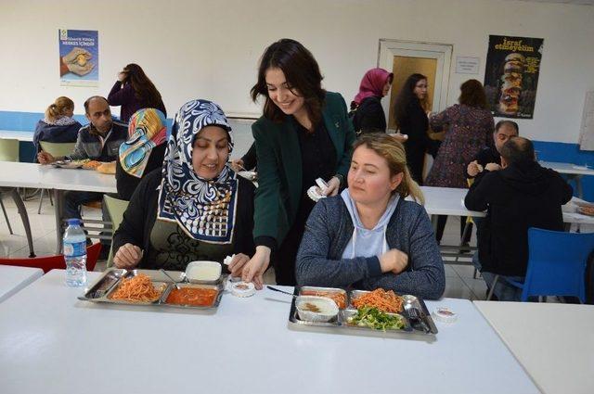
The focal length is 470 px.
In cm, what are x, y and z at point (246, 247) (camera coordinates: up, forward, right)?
(-23, 212, -23)

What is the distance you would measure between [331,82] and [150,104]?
8.73ft

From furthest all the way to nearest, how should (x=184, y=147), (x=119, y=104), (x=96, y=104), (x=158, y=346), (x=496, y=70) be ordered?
(x=496, y=70) > (x=119, y=104) > (x=96, y=104) > (x=184, y=147) > (x=158, y=346)

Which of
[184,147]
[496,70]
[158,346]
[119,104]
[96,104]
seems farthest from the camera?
[496,70]

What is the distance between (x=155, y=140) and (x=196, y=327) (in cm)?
176

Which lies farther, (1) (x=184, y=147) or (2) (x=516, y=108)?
(2) (x=516, y=108)

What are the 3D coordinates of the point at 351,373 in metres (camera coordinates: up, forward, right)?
(-0.45, 1.19, 0.14)

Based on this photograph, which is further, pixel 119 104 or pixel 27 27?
pixel 27 27

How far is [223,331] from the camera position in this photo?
53.9 inches

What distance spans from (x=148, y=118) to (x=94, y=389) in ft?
6.77

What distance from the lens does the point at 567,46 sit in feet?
21.3

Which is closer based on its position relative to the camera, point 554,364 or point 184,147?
point 554,364

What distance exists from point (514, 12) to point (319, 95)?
5556 mm

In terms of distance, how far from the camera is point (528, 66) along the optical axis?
255 inches

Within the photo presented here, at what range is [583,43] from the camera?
6504 mm

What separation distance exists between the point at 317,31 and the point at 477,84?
8.48ft

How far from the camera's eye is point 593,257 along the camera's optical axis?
2514 millimetres

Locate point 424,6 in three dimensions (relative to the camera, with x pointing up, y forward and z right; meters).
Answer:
(2.54, 6.30, 1.71)

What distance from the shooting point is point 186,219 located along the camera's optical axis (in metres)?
2.02

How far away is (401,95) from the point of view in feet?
16.9

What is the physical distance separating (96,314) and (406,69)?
5.86m

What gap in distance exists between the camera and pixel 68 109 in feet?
17.1

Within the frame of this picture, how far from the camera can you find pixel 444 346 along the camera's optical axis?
1.36 m
